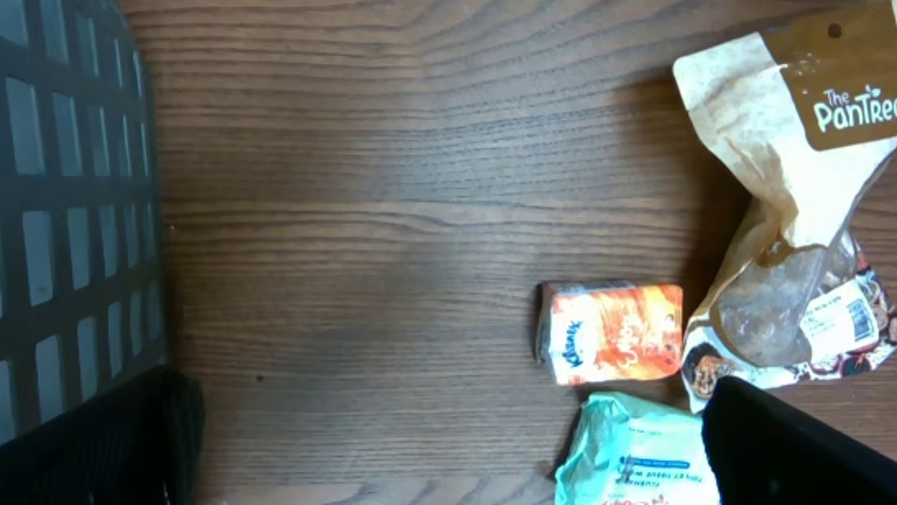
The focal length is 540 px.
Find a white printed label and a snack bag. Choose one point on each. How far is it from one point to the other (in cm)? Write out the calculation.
White printed label: at (838, 324), depth ≈ 30.3 cm
Snack bag: at (805, 94), depth ≈ 24.7 cm
Difference in the image plane ≈ 13.3 cm
Depth difference = 30.3 − 24.7 = 5.6 cm
Straight-line distance = √(difference in the image plane² + depth difference²) = √(13.3² + 5.6²) = 14.4 cm
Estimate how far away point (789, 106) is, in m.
0.25
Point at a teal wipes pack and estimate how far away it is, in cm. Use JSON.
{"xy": [634, 464], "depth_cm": 29.4}
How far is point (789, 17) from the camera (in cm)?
32.1
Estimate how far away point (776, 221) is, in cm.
25.4
